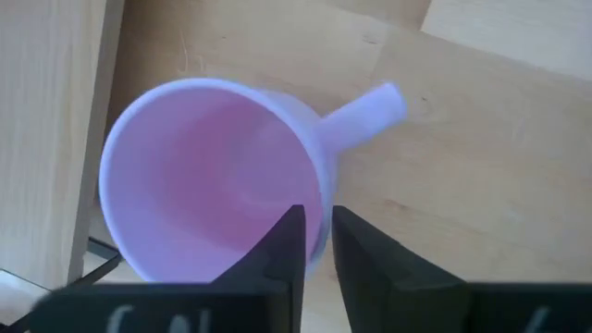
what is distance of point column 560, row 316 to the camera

3 cm

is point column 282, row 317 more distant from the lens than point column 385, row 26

nope

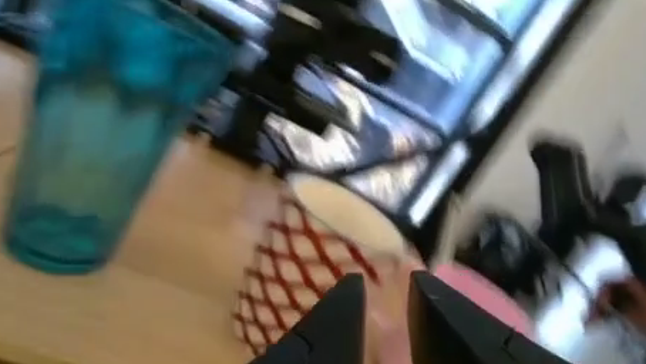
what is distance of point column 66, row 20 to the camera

23 cm

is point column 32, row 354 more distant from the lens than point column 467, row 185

nope

